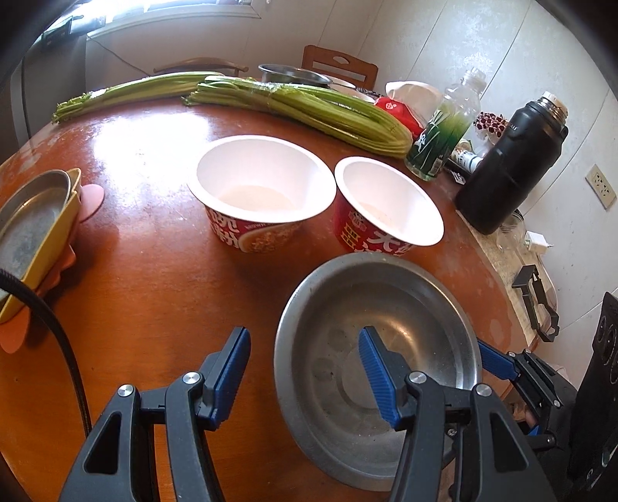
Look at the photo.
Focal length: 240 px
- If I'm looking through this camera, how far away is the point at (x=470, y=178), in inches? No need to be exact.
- 13 in
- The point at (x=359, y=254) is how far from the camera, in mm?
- 147 mm
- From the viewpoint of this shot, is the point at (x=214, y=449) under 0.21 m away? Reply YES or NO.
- YES
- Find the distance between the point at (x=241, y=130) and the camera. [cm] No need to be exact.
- 29 cm
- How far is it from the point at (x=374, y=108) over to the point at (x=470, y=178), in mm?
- 202 mm
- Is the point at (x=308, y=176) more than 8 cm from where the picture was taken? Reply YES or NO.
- YES
